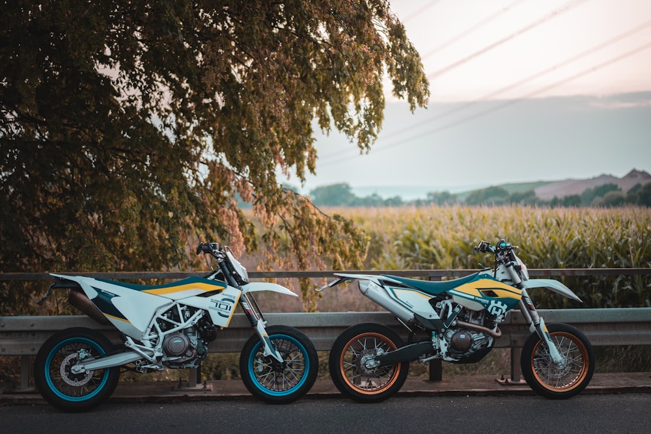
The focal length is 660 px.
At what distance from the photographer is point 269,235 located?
10758mm

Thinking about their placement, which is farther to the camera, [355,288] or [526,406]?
[355,288]

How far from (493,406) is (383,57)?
5.02 m

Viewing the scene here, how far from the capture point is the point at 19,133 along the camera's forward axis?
8.94 meters

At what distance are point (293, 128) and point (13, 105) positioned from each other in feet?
12.7

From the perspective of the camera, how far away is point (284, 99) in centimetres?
878

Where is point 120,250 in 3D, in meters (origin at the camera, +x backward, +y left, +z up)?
(-9.38, 2.91, -0.47)

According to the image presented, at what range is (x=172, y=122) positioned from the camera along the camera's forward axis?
9.27 m

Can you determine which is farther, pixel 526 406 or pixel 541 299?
pixel 541 299

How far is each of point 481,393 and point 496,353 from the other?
3906mm

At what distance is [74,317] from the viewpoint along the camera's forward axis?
604 cm

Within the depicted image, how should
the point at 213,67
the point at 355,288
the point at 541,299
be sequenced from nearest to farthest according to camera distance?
the point at 213,67
the point at 541,299
the point at 355,288

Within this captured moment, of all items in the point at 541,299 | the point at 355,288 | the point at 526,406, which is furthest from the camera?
the point at 355,288

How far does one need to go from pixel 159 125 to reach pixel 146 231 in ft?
4.88

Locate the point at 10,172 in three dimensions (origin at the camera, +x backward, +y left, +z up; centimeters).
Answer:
(-848, 403, 57)

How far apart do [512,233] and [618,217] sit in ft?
7.70

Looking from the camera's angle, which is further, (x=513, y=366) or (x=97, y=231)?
(x=97, y=231)

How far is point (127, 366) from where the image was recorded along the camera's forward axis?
5.72 metres

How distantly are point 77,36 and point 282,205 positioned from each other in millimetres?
4018

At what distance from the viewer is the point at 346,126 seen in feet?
31.4

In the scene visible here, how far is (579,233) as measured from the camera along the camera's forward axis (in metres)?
12.6

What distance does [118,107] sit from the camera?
8.91 m

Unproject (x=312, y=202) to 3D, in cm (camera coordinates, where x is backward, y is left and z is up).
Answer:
(-1084, 21, 23)
